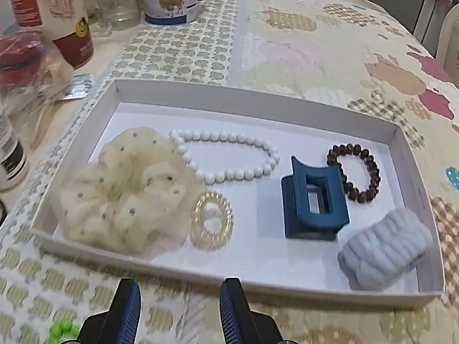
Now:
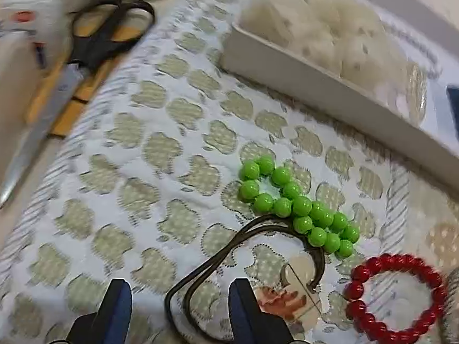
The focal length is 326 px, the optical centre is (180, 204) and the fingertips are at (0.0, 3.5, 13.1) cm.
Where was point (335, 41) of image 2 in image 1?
[109, 210]
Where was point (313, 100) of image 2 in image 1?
[109, 262]
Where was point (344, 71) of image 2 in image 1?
[119, 237]
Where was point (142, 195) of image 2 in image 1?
out of view
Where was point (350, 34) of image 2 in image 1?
[131, 193]
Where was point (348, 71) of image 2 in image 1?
[122, 235]
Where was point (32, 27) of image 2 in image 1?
out of view
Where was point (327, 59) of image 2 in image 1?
[102, 232]
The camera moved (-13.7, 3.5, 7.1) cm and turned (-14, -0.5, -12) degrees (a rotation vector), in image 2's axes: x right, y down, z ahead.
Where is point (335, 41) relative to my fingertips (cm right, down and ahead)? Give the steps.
Match in image 1: (109, 210)
Lens distortion: too large to triangulate
Depth by eye: about 15.8 cm
Right of the camera: about 9.1 cm
Down from the camera: about -9.6 cm
From the fingertips = (right, down, depth) - fingertips = (9.1, -9.6, 15.8) - (0.0, 3.5, 13.1) = (9.1, -13.1, 2.7) cm
Is that point where the fingertips would close? no
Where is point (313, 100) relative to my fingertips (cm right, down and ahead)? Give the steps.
Match in image 1: (109, 262)
Lens distortion: too large to triangulate
Depth by eye: about 17.5 cm
Right of the camera: about 7.9 cm
Down from the camera: about -6.2 cm
From the fingertips = (right, down, depth) - fingertips = (7.9, -6.2, 17.5) - (0.0, 3.5, 13.1) = (7.9, -9.7, 4.4) cm
Is that point where the fingertips would close? no
